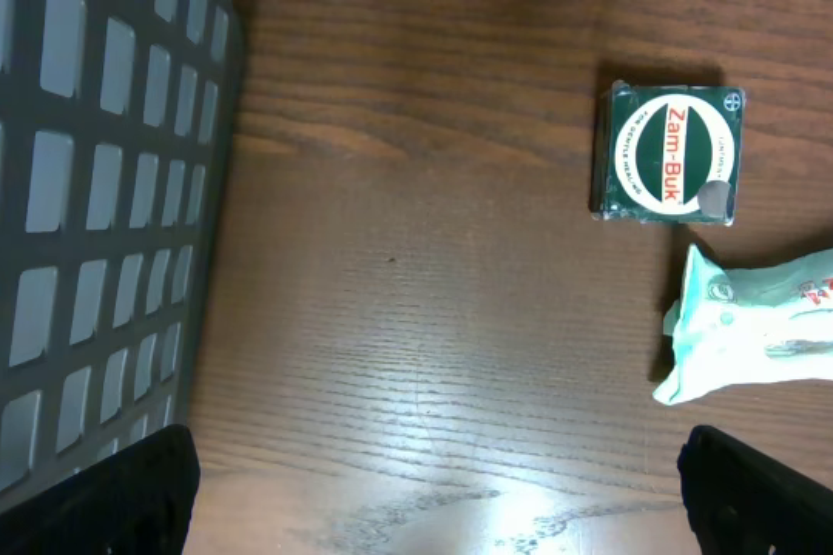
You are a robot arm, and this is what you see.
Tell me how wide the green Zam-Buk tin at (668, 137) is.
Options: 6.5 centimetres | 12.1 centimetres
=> 6.5 centimetres
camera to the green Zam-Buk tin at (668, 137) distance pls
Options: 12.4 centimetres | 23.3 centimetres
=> 23.3 centimetres
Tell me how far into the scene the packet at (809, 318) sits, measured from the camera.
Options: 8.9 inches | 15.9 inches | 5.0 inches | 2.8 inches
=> 8.9 inches
